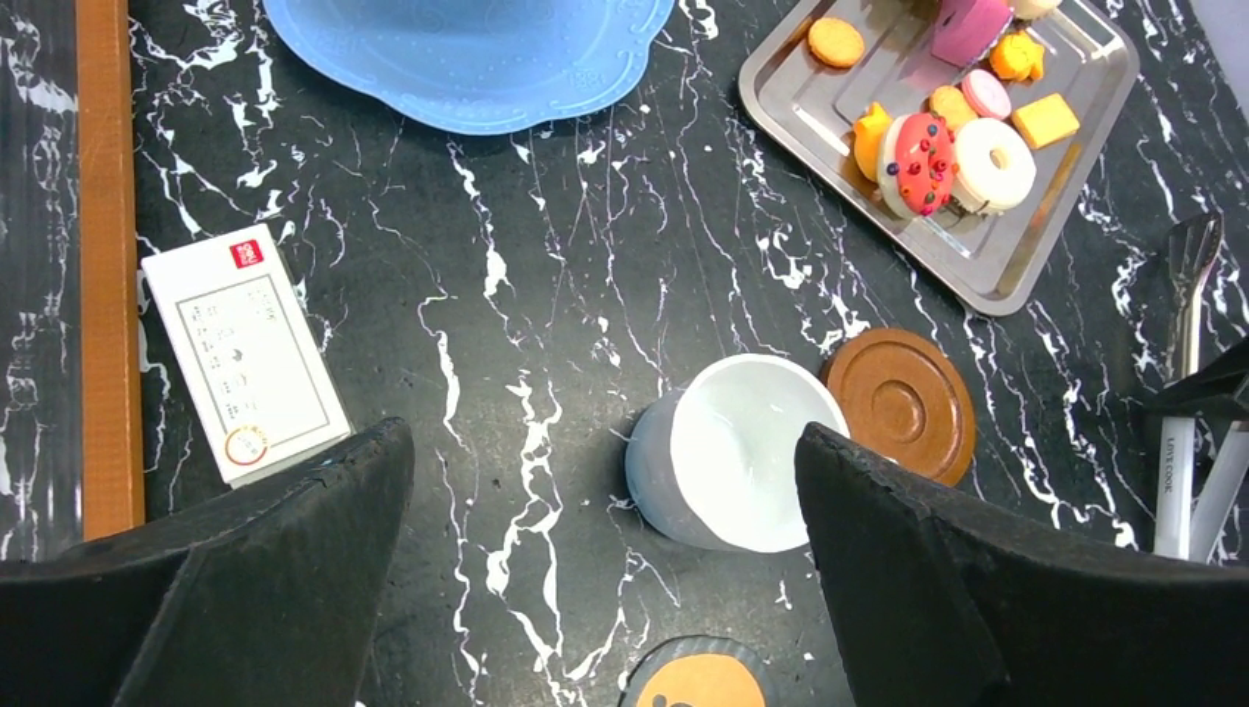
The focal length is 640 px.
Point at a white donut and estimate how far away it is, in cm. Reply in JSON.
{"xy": [994, 177], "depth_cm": 43.9}
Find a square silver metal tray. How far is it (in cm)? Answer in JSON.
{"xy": [981, 251], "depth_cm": 46.0}
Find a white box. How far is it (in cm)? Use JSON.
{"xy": [218, 280], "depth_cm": 28.9}
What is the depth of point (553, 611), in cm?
32.3
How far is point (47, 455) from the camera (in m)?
0.28
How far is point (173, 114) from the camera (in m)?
0.34
